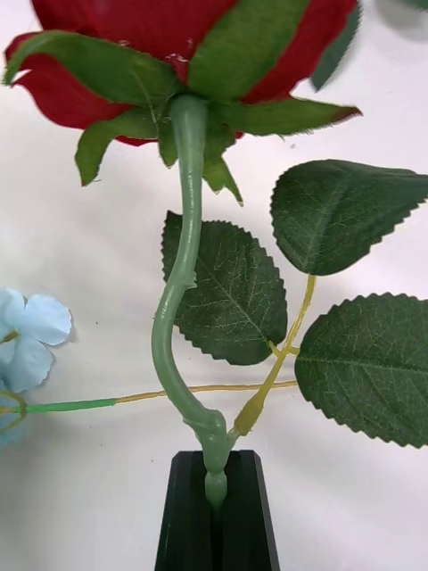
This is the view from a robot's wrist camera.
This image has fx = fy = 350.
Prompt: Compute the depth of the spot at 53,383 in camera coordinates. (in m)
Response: 0.22 meters

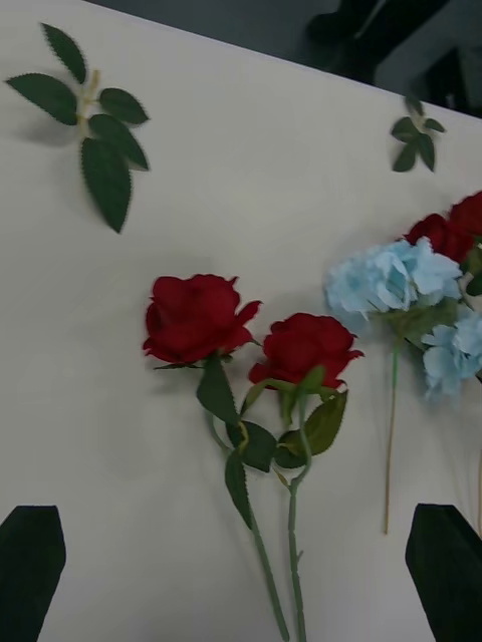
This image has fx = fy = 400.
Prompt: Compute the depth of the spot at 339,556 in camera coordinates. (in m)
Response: 0.37 meters

